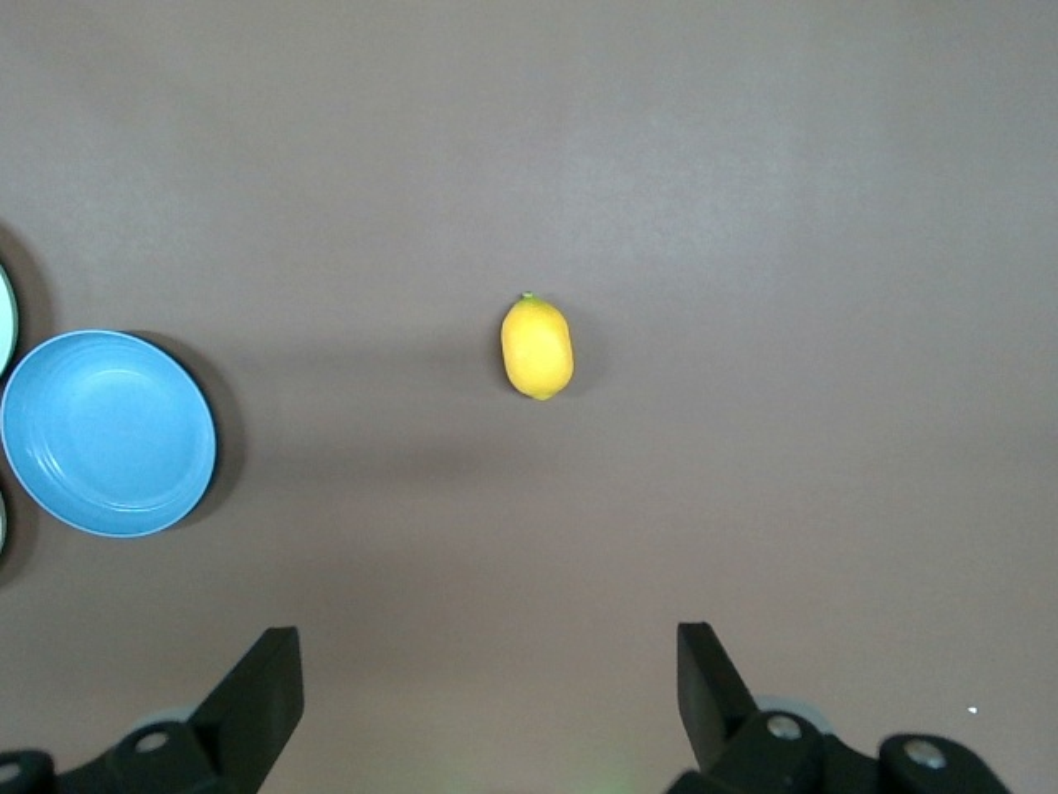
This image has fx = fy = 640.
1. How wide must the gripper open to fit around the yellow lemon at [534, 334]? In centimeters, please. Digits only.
5.9
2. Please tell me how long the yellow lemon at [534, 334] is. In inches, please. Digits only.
3.4
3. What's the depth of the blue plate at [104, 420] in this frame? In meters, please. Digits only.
0.601
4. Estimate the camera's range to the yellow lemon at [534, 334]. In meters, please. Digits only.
0.531
